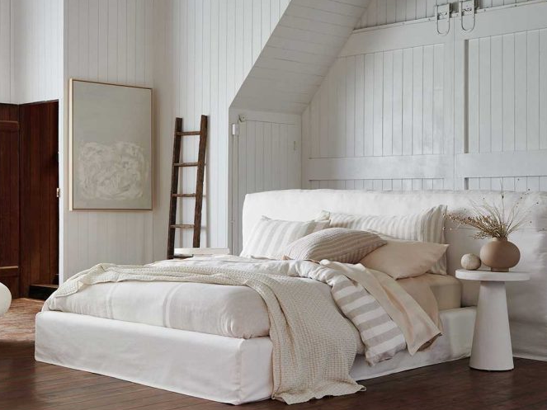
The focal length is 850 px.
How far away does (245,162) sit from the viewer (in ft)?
26.3

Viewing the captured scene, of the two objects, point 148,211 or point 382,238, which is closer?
point 382,238

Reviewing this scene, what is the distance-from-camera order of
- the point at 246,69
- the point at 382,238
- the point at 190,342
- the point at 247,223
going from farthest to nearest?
the point at 246,69, the point at 247,223, the point at 382,238, the point at 190,342

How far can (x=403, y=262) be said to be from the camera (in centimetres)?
472

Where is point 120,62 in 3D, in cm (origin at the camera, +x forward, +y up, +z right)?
(820, 137, -148)

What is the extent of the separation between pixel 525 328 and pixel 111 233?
14.5 ft

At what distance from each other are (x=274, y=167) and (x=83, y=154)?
181cm

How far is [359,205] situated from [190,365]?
6.91 feet

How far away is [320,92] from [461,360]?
4.12 metres

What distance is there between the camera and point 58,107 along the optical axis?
8.43m

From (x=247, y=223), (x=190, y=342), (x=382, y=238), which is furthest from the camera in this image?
(x=247, y=223)

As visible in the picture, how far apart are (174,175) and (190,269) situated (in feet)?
12.7

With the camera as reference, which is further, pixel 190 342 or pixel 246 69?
pixel 246 69

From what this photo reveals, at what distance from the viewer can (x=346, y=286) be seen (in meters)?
4.19

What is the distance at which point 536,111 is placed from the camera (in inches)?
269

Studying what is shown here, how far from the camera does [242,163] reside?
798 cm

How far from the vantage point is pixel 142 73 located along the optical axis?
8.41 m

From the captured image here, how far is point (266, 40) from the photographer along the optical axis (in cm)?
750

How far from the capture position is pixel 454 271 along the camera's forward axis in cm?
516

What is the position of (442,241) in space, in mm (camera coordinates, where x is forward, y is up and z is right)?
(5146, -219, 1020)

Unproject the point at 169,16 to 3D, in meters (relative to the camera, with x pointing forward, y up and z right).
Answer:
(8.41, 1.86, -1.02)

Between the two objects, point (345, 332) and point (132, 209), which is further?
point (132, 209)

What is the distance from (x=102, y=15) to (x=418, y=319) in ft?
16.2
